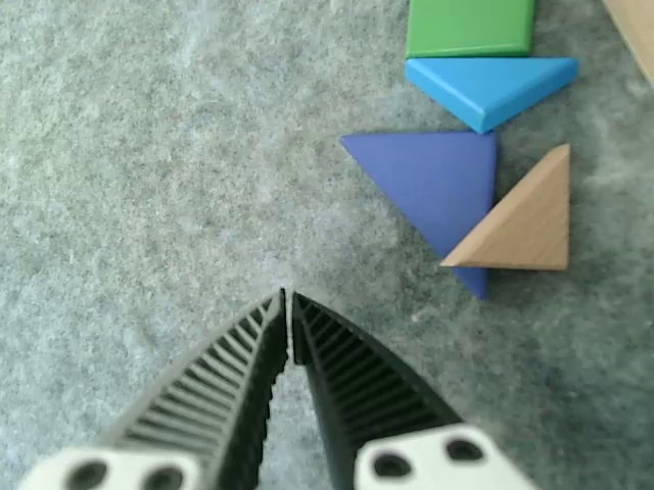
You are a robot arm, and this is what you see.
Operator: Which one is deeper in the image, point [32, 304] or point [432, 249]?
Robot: Point [32, 304]
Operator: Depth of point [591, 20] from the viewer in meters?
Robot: Around 0.126 m
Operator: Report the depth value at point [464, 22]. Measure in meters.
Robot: Around 0.124 m
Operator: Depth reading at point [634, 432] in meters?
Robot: Around 0.117 m
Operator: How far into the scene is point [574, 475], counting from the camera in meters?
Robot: Around 0.119 m
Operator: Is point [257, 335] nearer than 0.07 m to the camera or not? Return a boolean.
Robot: False
